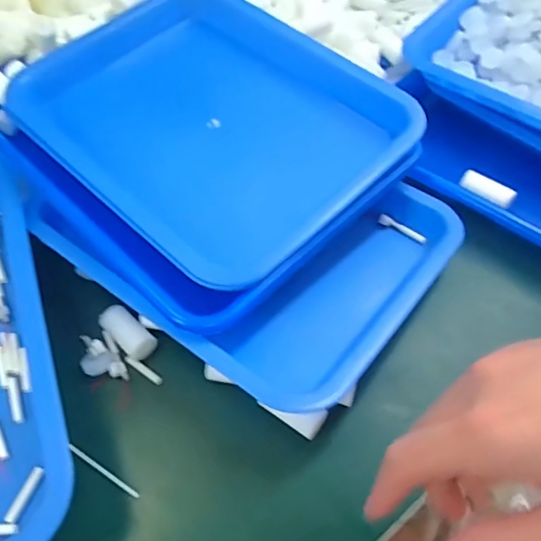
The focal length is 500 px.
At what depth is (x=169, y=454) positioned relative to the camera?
1.068 ft

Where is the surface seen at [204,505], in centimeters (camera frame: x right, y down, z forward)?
(-4.2, 14.9, 31.4)

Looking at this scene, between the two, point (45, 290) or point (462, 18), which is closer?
point (45, 290)

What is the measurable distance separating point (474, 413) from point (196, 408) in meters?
0.209

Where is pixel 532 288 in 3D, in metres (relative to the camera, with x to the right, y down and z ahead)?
(0.195, 0.013, 0.367)

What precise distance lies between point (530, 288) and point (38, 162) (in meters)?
0.377

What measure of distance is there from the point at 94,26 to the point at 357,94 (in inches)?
9.76

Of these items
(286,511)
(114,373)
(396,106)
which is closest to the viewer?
(286,511)

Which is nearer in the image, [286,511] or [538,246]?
[286,511]

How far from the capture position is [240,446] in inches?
12.75

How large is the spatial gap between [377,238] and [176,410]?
0.667ft

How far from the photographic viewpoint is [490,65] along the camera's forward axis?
0.451 metres

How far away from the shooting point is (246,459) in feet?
1.053

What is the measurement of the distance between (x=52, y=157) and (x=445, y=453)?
0.326 meters

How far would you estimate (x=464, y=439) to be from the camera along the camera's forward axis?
170mm

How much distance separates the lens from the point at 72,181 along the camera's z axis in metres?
0.355

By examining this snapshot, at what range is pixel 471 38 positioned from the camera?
0.467m

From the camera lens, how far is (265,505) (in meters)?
0.311

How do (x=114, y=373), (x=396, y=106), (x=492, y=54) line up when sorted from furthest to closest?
(x=492, y=54), (x=396, y=106), (x=114, y=373)

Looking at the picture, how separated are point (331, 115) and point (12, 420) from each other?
310 mm

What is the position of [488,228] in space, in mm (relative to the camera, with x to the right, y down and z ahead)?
(168, -32, 381)

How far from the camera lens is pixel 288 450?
12.52 inches
